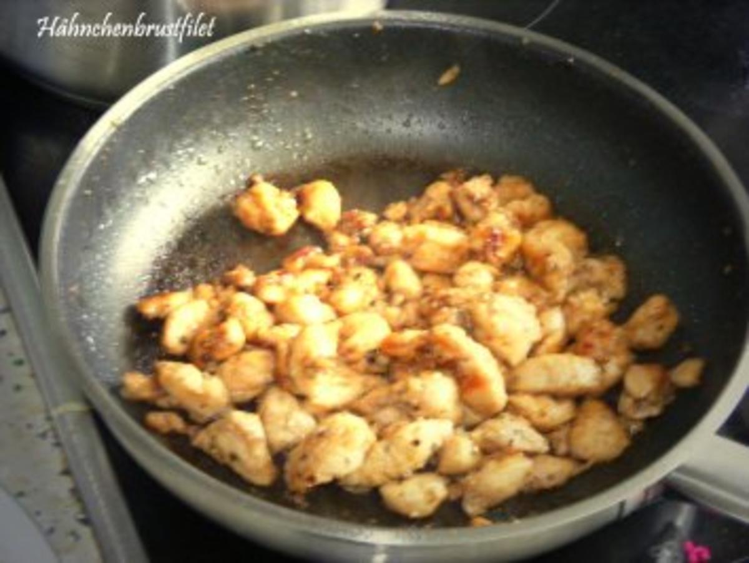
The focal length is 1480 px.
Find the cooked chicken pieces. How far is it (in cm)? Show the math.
Location: (412, 349)
Endpoints: (125, 376), (700, 359)
Span in pixels = sqrt((700 - 125)**2 + (376 - 359)**2) = 575 px
Actual span ~ 22.3 cm
Distance from the camera = focal length * actual span / span in pixels = 1480 * 22.3 / 575 = 57.4 cm
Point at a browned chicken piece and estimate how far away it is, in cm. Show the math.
Location: (400, 453)
Endpoints: (346, 487), (449, 421)
Span in pixels = sqrt((449 - 346)**2 + (487 - 421)**2) = 122 px
Actual span ~ 4.4 cm
Distance from the camera = focal length * actual span / span in pixels = 1480 * 4.4 / 122 = 53.4 cm
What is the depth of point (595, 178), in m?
0.651
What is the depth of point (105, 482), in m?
0.536
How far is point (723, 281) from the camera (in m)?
0.584
